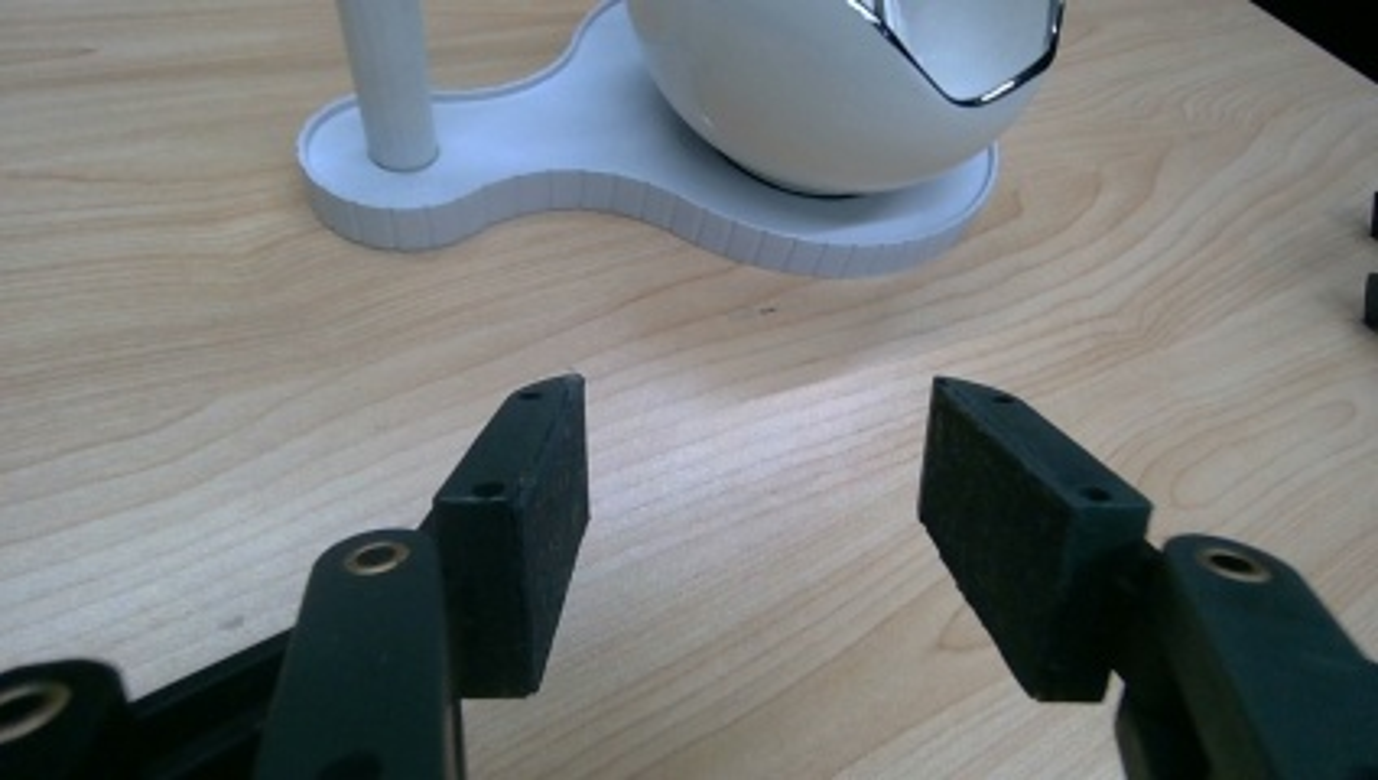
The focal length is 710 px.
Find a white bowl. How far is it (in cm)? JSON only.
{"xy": [849, 92], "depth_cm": 17.5}
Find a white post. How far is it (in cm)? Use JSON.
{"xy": [385, 34], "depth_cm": 17.8}
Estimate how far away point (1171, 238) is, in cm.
29.0
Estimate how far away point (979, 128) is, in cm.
19.3
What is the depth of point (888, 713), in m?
0.161
